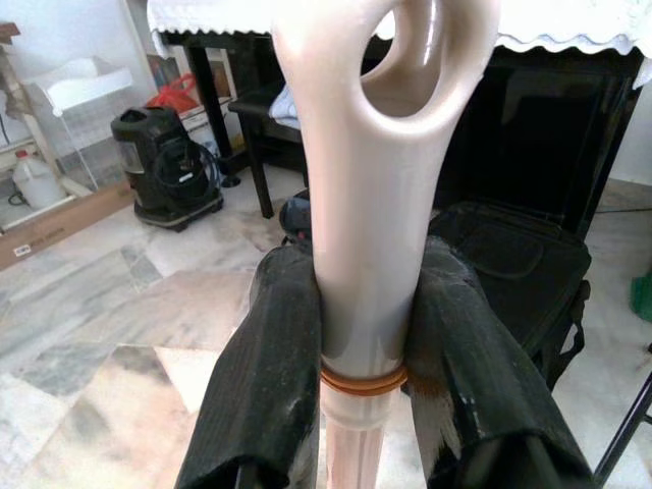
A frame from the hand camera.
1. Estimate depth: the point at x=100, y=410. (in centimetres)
Roughly 99.3 centimetres.
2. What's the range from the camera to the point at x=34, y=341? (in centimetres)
Estimated at 118.1 centimetres.
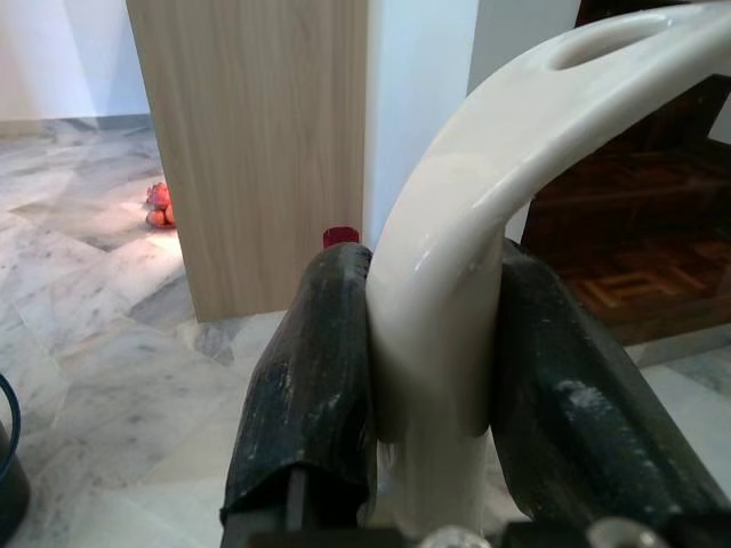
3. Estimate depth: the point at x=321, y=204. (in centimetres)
Roughly 114.1 centimetres.
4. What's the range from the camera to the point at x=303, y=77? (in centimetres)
Estimated at 97.1 centimetres.
